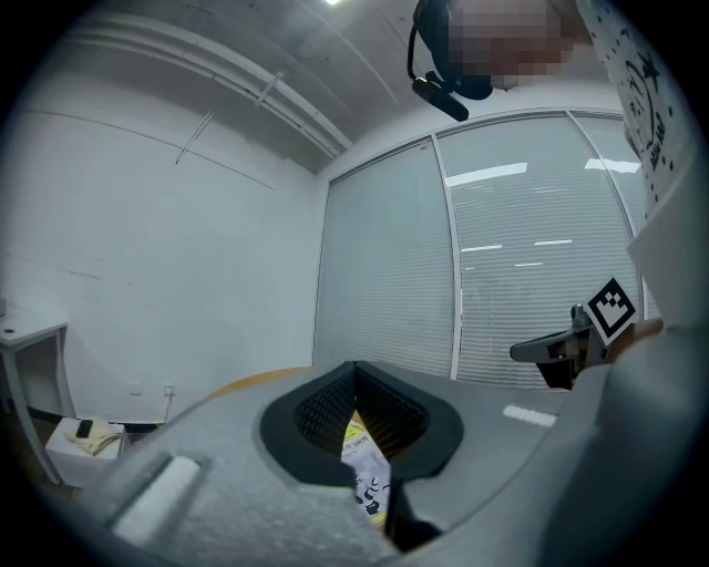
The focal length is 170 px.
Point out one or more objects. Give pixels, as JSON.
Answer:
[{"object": "table", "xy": [259, 381]}, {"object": "book", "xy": [368, 471]}, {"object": "slatted blinds", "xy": [521, 265]}]

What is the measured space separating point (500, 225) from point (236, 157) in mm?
2084

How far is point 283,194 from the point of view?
1.521 m

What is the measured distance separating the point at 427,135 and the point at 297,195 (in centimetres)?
136.6

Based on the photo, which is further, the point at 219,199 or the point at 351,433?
the point at 219,199

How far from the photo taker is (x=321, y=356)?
4.278ft

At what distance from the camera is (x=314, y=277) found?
1484 millimetres

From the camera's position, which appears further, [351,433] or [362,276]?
[362,276]

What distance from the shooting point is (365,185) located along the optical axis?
133.7 cm

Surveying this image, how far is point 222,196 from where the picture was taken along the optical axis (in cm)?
107.3

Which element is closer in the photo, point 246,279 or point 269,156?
point 246,279

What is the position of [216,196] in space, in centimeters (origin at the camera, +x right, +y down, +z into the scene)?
(-110.5, -68.5, 103.9)

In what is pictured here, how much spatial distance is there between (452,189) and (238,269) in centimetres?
161.7

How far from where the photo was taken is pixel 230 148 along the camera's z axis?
1092 millimetres

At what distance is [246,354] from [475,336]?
1552mm

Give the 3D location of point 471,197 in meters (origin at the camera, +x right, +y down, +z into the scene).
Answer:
(0.679, -0.482, 0.785)

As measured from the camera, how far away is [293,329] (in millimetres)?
1469

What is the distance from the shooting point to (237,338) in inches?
43.67
